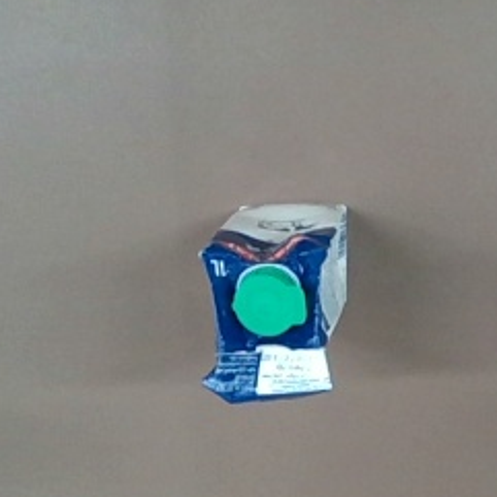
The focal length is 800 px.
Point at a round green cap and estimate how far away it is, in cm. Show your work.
Location: (269, 291)
Edges: (252, 268), (284, 332)
Apparent size = sqrt((284 - 252)**2 + (332 - 268)**2) = 72 px
Actual size ~ 3.4 cm
Distance from the camera = focal length * actual size / apparent size = 800 * 3.4 / 72 = 37.8 cm
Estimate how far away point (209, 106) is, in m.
0.541
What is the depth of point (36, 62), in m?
0.535
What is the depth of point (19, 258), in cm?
56.4
